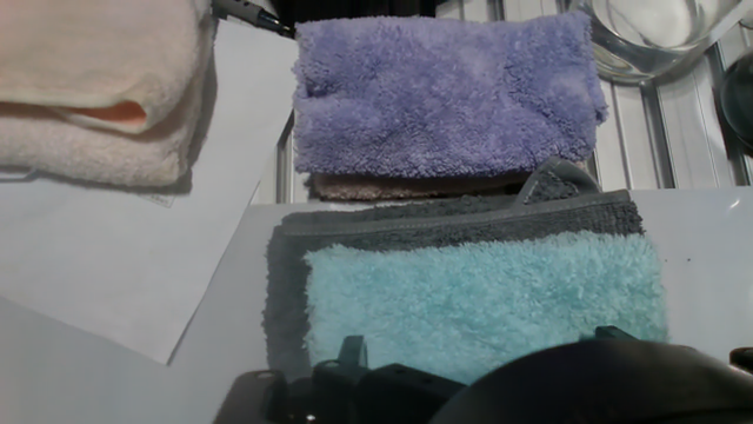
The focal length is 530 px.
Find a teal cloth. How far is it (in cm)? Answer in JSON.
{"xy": [455, 307], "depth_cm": 21.9}
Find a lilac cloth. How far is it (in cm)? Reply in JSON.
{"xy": [438, 98], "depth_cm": 26.0}
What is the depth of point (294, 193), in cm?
31.9
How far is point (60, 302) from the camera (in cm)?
30.2
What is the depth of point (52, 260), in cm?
30.8
